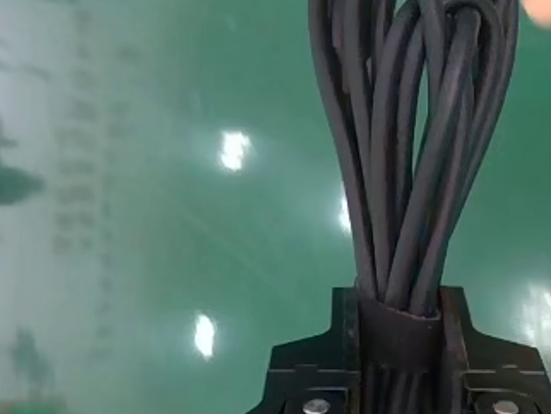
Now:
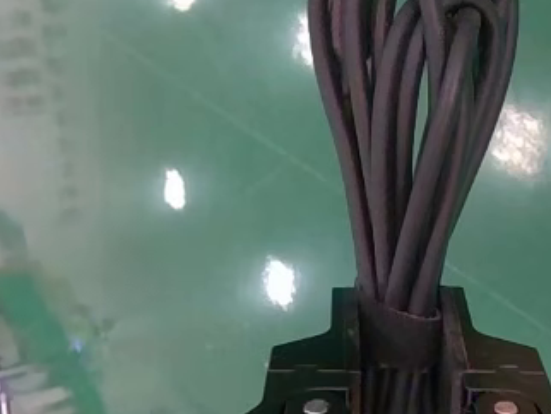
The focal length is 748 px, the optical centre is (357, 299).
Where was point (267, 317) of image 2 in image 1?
out of view
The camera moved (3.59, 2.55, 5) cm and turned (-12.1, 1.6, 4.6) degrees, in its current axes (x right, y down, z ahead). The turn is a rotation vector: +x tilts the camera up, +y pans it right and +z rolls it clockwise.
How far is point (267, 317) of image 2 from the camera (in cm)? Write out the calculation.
Same point in image 1: out of view, so can't triangulate
Depth by eye ≈ 79.1 cm
